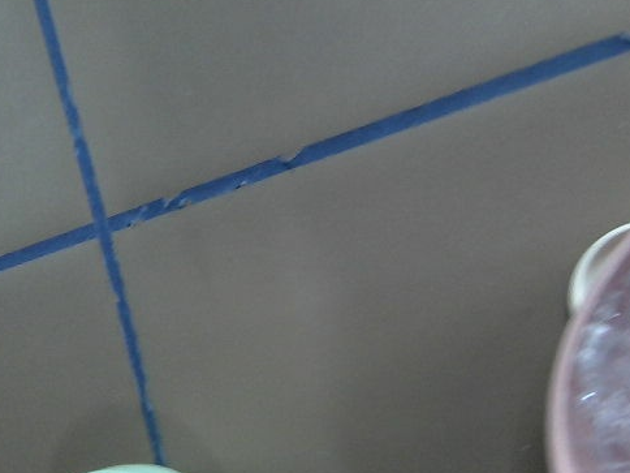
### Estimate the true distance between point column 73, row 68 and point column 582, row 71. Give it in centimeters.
31.0

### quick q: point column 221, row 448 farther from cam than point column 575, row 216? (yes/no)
Yes

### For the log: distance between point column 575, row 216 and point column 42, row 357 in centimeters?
34.9

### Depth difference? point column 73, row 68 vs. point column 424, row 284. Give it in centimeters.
6.6

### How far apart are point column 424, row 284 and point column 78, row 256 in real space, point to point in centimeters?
22.8

